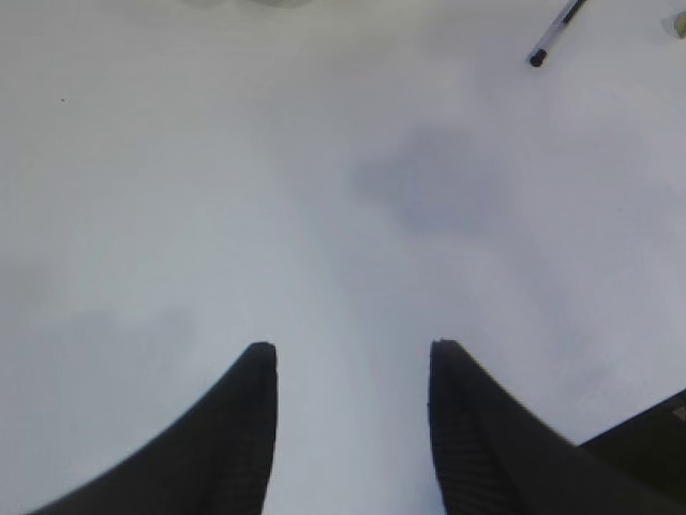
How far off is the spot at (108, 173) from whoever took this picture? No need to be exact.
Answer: About 36 cm.
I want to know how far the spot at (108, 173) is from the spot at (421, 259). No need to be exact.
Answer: About 22 cm.
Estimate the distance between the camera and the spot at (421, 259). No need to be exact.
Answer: About 34 cm.
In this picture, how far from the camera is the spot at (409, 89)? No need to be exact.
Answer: About 37 cm.
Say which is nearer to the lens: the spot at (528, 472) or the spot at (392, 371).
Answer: The spot at (528, 472).
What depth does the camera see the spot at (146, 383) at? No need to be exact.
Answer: About 34 cm.
